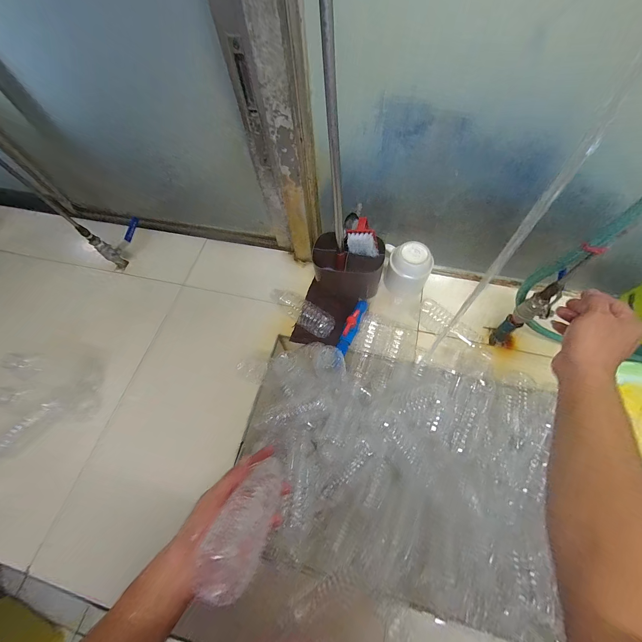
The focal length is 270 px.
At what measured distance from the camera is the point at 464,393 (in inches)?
20.30

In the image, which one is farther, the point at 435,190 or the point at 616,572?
the point at 435,190

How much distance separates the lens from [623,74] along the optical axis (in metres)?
0.363

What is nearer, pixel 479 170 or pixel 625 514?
pixel 625 514

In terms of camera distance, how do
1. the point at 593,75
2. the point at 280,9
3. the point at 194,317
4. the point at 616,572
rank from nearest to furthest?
the point at 616,572 → the point at 280,9 → the point at 593,75 → the point at 194,317

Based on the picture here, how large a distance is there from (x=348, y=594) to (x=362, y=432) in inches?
9.47

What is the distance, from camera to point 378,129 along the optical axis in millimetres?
443

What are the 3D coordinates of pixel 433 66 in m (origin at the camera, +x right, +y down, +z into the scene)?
(0.152, -0.344, 0.371)

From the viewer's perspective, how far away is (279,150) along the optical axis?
0.468 meters

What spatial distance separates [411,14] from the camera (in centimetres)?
33.7

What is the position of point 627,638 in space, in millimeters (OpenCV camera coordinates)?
(229, 237, 205)

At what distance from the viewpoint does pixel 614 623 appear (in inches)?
8.39

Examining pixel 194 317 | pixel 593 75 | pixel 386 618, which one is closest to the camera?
pixel 593 75

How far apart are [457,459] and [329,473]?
0.233 meters

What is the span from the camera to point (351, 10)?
0.339 metres

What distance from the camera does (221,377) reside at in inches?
29.69

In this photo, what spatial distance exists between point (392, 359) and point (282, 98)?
484 millimetres

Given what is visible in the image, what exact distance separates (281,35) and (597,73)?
0.424 m

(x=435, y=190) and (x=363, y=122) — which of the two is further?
(x=435, y=190)

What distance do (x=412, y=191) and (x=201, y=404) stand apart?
2.358ft

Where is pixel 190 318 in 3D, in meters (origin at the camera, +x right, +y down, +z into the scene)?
(-0.339, -0.006, 0.715)

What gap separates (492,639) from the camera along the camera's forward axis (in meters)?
0.411

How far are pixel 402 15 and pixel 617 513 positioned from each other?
575mm
